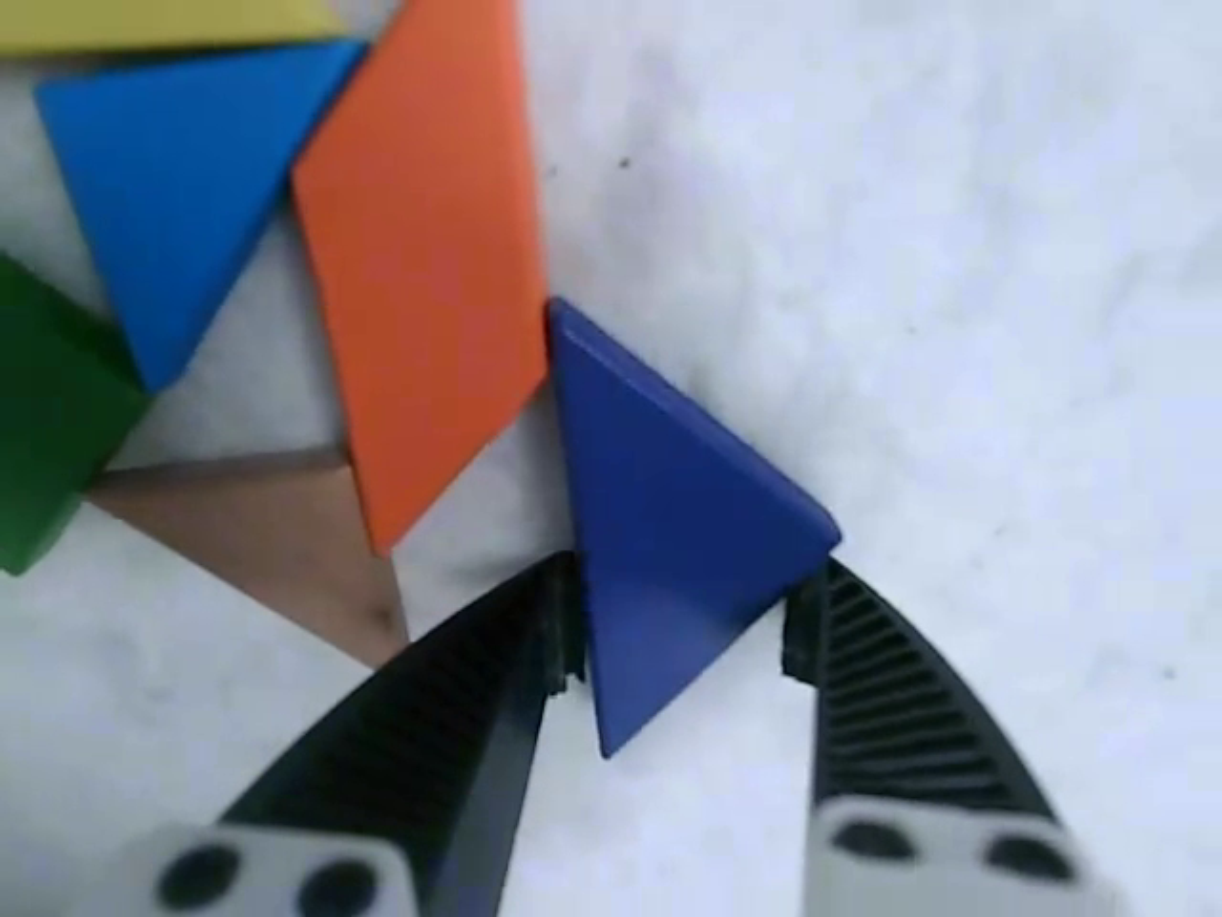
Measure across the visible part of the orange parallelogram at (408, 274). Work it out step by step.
True size ≈ 2.4 cm
Edge pixels: (322, 284), (542, 260)
Apparent size = sqrt((542 - 322)^2 + (284 - 260)^2) = 221 px
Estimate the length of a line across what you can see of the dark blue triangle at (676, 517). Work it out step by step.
True size ≈ 3.0 cm
Edge pixels: (575, 530), (812, 500)
Apparent size = sqrt((812 - 575)^2 + (530 - 500)^2) = 239 px
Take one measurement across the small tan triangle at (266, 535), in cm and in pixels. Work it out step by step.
True size ≈ 2.1 cm
Edge pixels: (237, 586), (316, 453)
Apparent size = sqrt((316 - 237)^2 + (586 - 453)^2) = 155 px
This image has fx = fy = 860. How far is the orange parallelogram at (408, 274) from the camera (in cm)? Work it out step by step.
Distance from the camera = focal length * true size / apparent size = 860 * 2.4 / 221 = 9.3 cm
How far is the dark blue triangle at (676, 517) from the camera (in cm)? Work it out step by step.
Distance from the camera = focal length * true size / apparent size = 860 * 3.0 / 239 = 10.8 cm
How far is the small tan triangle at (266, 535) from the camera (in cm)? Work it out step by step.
Distance from the camera = focal length * true size / apparent size = 860 * 2.1 / 155 = 11.7 cm
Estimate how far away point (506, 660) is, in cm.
10.3
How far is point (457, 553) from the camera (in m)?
0.119
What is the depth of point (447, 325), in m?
0.094
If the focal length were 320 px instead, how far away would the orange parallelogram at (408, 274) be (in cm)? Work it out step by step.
Distance from the camera = focal length * true size / apparent size = 320 * 2.4 / 221 = 3.5 cm
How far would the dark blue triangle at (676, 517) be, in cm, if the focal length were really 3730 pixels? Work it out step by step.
Distance from the camera = focal length * true size / apparent size = 3730 * 3.0 / 239 = 46.8 cm
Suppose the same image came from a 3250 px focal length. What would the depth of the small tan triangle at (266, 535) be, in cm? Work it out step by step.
Distance from the camera = focal length * true size / apparent size = 3250 * 2.1 / 155 = 44.0 cm
